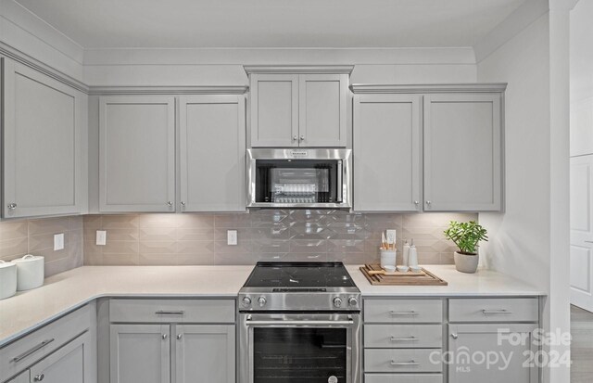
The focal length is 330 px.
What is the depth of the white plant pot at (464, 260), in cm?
245.3
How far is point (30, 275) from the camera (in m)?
2.066
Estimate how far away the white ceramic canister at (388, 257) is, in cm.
255.1
